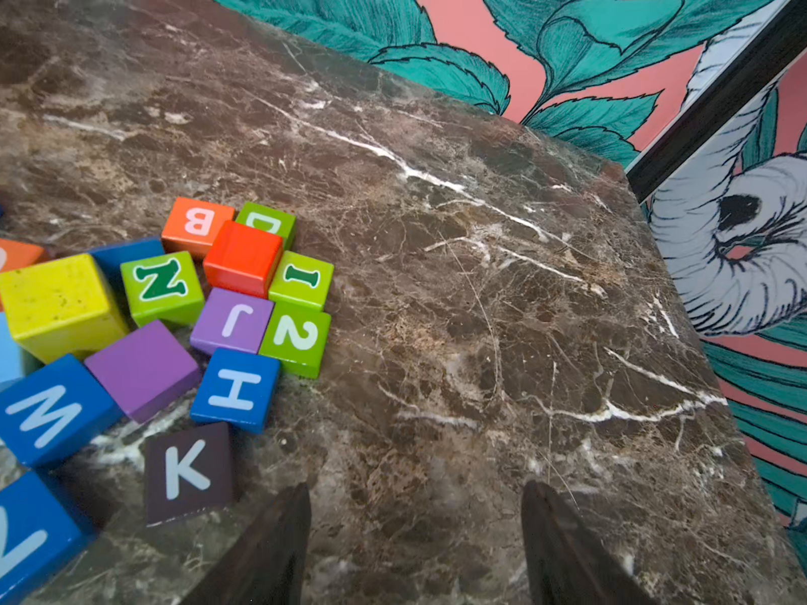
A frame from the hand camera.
The arm's lateral step to align the jaws with the blue block located at 235,394 is 0.078 m to the left.
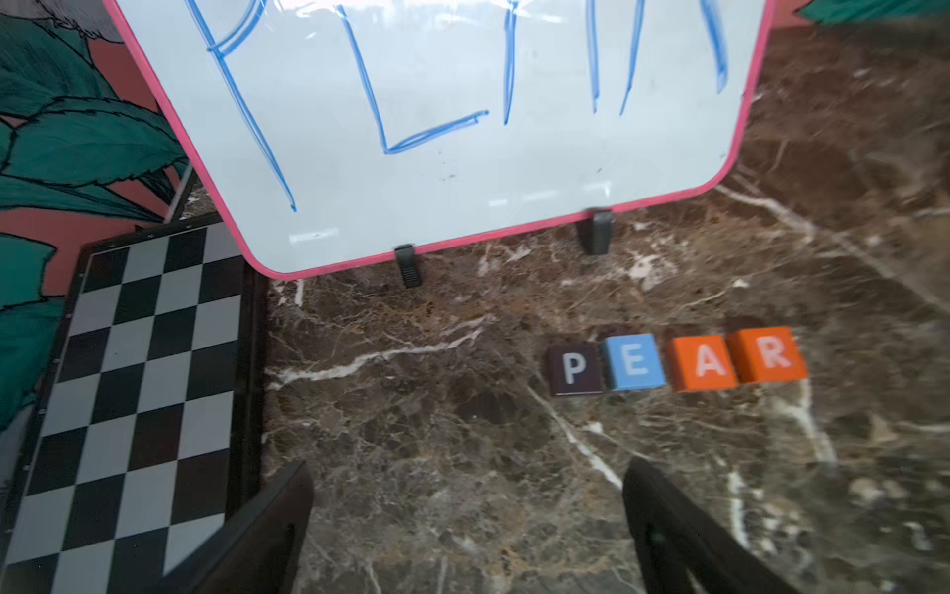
The arm's lateral step to align the jaws with the block located at 763,349 is 0.182 m to the right.
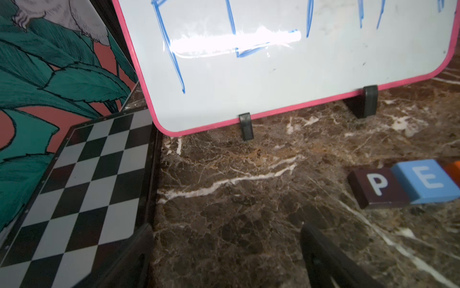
The arm's lateral step to align the jaws with the whiteboard located at 227,58 is 0.002 m to the right.
